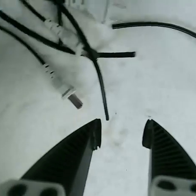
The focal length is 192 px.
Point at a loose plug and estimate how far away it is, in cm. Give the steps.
Position in the image: (71, 97)
Edge pixels: (43, 68), (81, 106)
Size in pixels = √((81 - 43)² + (106 - 68)²) = 54 px
Physical size ≈ 5.3 cm
Depth = focal length × physical size / size in pixels = 192 × 5.3 / 54 = 18.8 cm
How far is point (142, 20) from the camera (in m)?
0.18
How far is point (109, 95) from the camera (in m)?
0.20
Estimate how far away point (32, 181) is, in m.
0.08
